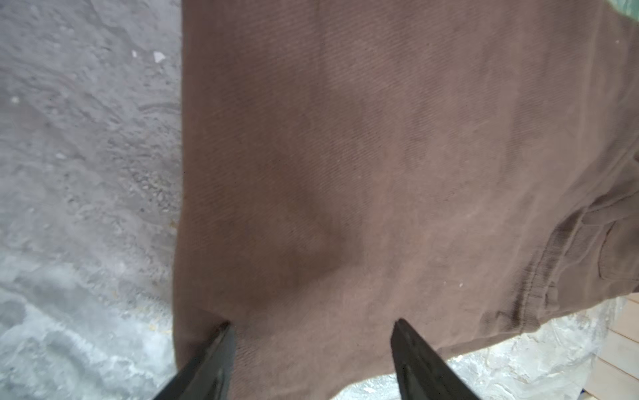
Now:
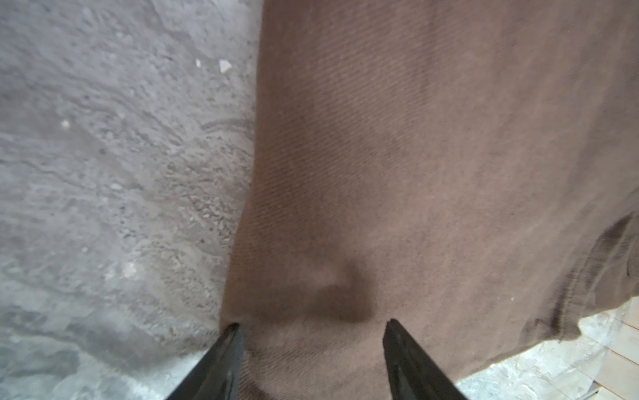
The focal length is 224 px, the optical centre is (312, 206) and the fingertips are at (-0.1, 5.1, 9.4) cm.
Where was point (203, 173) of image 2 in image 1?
[141, 149]
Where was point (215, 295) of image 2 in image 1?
[156, 262]
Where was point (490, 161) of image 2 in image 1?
[413, 147]
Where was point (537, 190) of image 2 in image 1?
[469, 178]
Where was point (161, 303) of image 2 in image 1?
[104, 265]
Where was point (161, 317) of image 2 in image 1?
[104, 278]
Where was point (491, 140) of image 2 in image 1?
[408, 125]
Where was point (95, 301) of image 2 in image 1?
[41, 258]
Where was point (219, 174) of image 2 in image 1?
[156, 150]
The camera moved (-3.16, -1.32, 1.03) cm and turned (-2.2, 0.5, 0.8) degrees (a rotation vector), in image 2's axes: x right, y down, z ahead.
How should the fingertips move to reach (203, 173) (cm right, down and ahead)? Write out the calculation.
Same point in image 1: (141, 149)
Lens distortion: small
Corrected for the turn = (141, 149) rotated by (2.2, -0.5, -0.8) degrees = (135, 142)
Parallax in x = 135 - 203 = -68 px
Pixels from centre = 135 - 312 = -177 px
Depth = (focal length · move right - pixels from centre · move ahead) / parallax = (224 · (-3.16) - (-177) · 1.03) / (-68) = (-707.84 - (-182.31)) / (-68) = -525.53 / (-68) = 7.7 cm
Right of the camera = (x - centre x) · depth / focal length = (203 - 312) · 7.7 / 224 = -3.7 cm
Down from the camera = (y - centre y) · depth / focal length = (173 - 206) · 7.7 / 224 = -1.1 cm
Offset = (right, down, depth) - fingertips = (-3.7, -1.1, 7.7) - (-0.1, 5.1, 9.4) = (-3.6, -6.2, -1.7) cm
Between the fingers? no
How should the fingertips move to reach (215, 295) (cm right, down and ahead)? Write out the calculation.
Same point in image 1: (156, 262)
Lens distortion: small
Corrected for the turn = (156, 262) rotated by (2.2, -0.5, -0.8) degrees = (155, 255)
Parallax in x = 155 - 215 = -60 px
Pixels from centre = 155 - 312 = -157 px
Depth = (focal length · move right - pixels from centre · move ahead) / parallax = (224 · (-3.16) - (-157) · 1.03) / (-60) = (-707.84 - (-161.71)) / (-60) = -546.13 / (-60) = 9.1 cm
Right of the camera ≈ -4.0 cm
Down from the camera ≈ 3.4 cm
Offset = (right, down, depth) - fingertips = (-4.0, 3.4, 9.1) - (-0.1, 5.1, 9.4) = (-3.9, -1.7, -0.3) cm
Between the fingers? maybe
